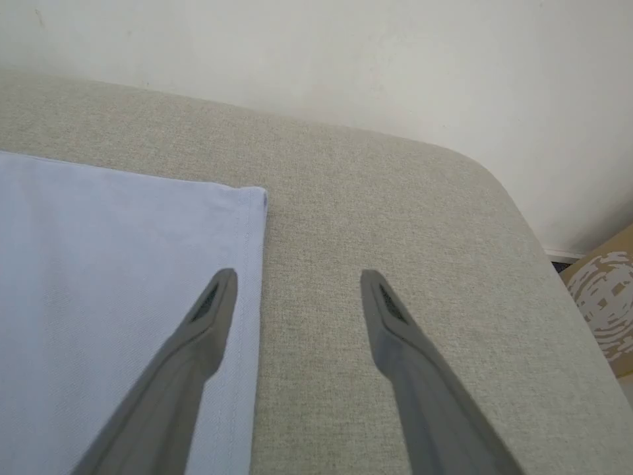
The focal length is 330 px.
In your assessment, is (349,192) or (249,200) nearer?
(249,200)

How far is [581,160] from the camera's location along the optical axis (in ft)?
1.875

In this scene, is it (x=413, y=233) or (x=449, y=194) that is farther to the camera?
(x=449, y=194)

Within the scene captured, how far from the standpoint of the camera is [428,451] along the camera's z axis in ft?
0.197

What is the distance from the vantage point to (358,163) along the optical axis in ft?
1.002

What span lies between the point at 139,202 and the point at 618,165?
2.458 feet

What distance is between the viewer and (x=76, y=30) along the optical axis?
395 millimetres

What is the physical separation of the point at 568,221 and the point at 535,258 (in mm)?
516

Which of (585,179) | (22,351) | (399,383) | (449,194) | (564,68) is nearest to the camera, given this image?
(399,383)

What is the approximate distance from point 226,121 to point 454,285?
0.767ft

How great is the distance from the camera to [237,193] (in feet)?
0.738

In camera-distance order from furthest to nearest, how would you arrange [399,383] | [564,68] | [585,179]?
[585,179], [564,68], [399,383]

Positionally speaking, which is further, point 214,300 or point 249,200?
point 249,200

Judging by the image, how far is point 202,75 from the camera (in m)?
0.441

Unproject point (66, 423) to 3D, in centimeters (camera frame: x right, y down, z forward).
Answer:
(-9.9, 7.4, 11.7)

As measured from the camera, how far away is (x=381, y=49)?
16.96 inches

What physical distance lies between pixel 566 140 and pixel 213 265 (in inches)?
23.89

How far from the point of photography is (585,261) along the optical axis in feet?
2.377

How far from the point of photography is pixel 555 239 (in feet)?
2.362

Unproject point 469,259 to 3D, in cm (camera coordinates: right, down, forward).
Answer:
(11.9, 1.7, 25.8)

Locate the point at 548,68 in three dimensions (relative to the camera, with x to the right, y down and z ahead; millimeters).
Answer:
(312, -227, 458)

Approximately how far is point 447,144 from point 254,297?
466 mm

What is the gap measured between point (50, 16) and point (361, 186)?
43.3cm
